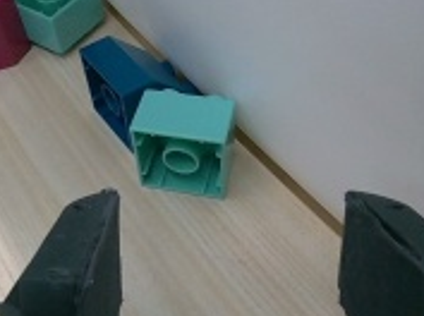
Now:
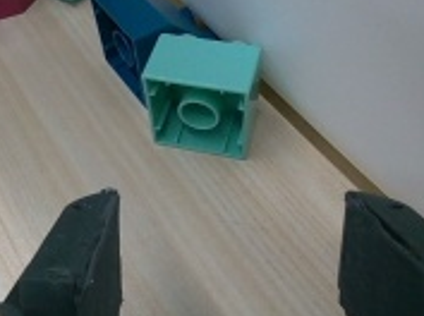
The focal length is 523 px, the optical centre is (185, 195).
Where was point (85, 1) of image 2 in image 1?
[74, 55]
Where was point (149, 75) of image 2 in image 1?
[136, 128]
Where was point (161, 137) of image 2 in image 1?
[147, 181]
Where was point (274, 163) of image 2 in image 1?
[249, 202]
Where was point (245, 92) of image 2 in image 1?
[222, 141]
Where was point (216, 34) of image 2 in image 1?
[195, 86]
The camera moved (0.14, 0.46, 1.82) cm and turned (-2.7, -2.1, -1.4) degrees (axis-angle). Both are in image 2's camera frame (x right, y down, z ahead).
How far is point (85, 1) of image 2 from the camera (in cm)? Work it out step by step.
Match in image 1: (74, 55)
Lens distortion: small
Corrected for the turn = (74, 55) rotated by (2.7, 2.1, 1.4) degrees = (96, 27)
Parallax in y = 27 - 1 = 26 px
Pixels from centre = 27 - 195 = -168 px
Depth = (focal length * move down - pixels from centre * move ahead) / parallax = (523 * 0.46 - (-168) * 1.82) / 26 = (240.58 - (-305.76)) / 26 = 546.34 / 26 = 21.0 cm
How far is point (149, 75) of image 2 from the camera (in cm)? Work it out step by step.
Match in image 1: (136, 128)
Lens distortion: small
Corrected for the turn = (136, 128) rotated by (2.7, 2.1, 1.4) degrees = (157, 102)
Parallax in y = 102 - 75 = 27 px
Pixels from centre = 102 - 195 = -93 px
Depth = (focal length * move down - pixels from centre * move ahead) / parallax = (523 * 0.46 - (-93) * 1.82) / 27 = (240.58 - (-169.26)) / 27 = 409.84 / 27 = 15.2 cm
